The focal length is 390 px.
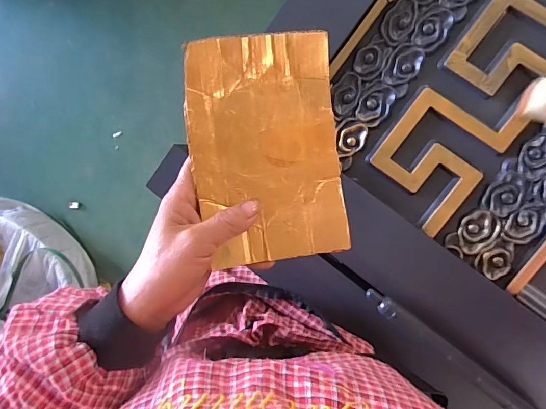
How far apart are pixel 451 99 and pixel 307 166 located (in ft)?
0.589

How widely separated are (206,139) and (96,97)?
47.09 inches

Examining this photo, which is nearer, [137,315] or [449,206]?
[137,315]

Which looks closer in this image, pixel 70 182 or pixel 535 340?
pixel 535 340

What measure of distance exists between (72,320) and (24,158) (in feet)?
4.279

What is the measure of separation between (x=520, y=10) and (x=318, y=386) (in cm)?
36.2

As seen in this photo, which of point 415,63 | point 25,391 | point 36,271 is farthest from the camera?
point 36,271

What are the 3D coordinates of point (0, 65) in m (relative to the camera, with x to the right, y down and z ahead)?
(-1.021, -0.525, 1.354)

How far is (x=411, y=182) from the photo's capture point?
1.235 feet

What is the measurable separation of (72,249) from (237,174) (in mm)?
1131

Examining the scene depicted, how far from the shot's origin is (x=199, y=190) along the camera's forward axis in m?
0.288

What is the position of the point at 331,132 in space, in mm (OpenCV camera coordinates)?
(45, -58, 297)

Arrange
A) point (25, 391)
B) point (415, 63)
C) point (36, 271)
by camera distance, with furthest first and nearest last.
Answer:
point (36, 271) → point (415, 63) → point (25, 391)

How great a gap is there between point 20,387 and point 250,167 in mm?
206

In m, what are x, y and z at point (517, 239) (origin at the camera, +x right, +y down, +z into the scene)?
(0.227, 0.029, 0.374)

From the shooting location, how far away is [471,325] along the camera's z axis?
373mm

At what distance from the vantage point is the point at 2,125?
1336 mm

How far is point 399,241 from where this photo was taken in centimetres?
37.8

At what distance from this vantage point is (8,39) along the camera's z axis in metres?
1.316

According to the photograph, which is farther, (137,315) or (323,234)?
(323,234)

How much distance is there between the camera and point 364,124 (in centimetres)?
37.7

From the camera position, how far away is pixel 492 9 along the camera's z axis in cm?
34.4

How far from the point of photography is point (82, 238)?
53.40 inches
